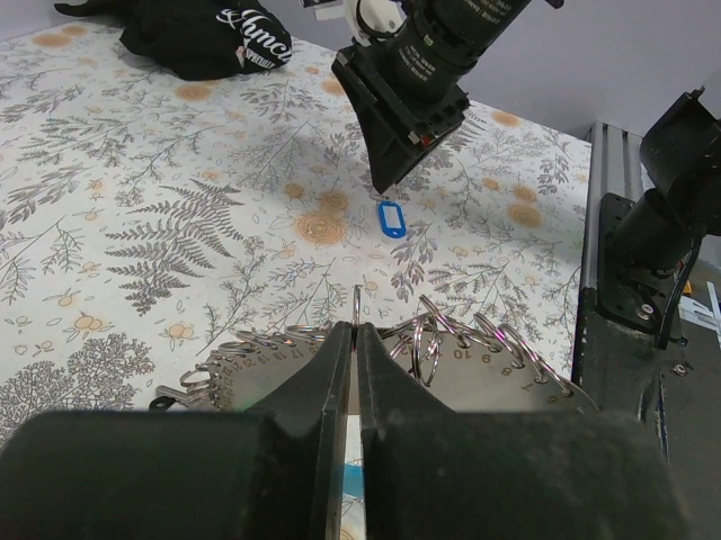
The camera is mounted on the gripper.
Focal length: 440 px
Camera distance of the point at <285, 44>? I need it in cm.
approx. 55.6 centimetres
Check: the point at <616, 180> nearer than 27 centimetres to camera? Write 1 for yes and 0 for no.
0
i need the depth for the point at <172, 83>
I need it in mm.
approx. 515 millimetres
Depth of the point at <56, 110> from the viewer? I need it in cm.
approx. 44.0 centimetres
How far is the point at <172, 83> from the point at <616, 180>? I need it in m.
approx. 0.553 metres
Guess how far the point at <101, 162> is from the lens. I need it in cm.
approx. 39.8 centimetres
